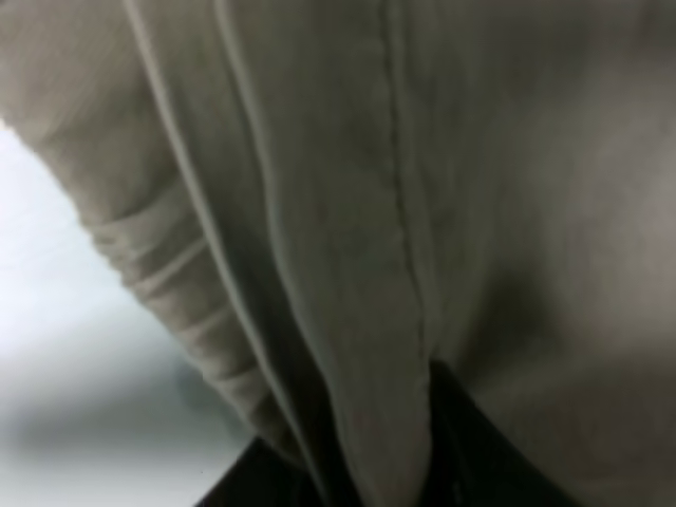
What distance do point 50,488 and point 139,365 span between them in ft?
0.120

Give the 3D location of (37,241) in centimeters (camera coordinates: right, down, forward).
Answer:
(-6.6, -0.2, 14.3)

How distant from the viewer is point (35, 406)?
0.495 feet

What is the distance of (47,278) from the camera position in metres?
0.145

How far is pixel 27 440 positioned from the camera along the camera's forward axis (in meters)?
0.152

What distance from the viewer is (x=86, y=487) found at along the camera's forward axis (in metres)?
0.159

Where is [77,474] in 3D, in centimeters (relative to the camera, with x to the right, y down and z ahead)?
(-6.3, 5.4, 15.8)

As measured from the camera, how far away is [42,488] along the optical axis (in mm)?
156

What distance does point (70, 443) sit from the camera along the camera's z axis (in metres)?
0.155

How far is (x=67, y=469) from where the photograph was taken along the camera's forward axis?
15.7 cm

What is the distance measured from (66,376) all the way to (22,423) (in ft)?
0.047

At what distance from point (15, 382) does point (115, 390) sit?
2.2 cm

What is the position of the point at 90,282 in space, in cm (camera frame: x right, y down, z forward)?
(-5.7, 0.7, 14.8)

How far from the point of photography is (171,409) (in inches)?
6.31

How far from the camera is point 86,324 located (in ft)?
0.493

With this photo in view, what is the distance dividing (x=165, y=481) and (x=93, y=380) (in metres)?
0.033

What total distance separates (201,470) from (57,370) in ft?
0.145

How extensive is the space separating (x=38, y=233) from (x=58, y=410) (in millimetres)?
42
